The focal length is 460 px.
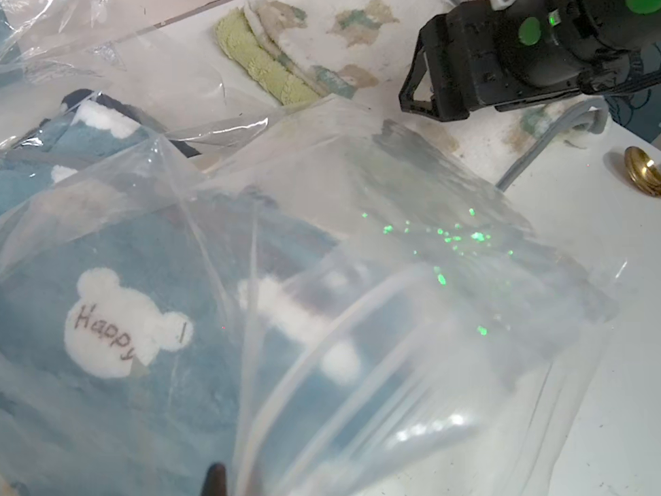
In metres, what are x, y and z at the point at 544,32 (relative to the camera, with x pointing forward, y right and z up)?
(0.278, 0.113, 0.111)

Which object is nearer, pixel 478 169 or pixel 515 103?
pixel 515 103

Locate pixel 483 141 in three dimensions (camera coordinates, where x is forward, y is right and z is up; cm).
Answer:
(45.3, 13.2, 9.2)

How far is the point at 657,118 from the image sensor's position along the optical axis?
656mm

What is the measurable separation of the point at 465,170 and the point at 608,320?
164 mm

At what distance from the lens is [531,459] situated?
0.373 metres

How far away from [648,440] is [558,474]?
0.259ft

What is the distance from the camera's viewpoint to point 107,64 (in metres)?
0.502

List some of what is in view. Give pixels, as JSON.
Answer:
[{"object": "blanket", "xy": [30, 345]}, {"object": "vacuum bag", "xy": [391, 352]}]

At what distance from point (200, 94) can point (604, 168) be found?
0.445m

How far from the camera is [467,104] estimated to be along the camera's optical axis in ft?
1.054

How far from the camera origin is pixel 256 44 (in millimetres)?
511

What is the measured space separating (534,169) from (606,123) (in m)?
0.130

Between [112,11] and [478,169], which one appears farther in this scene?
[112,11]

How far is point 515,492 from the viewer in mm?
358

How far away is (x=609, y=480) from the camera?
1.245ft

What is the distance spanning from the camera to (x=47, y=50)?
0.488 metres

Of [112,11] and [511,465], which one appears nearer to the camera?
[511,465]
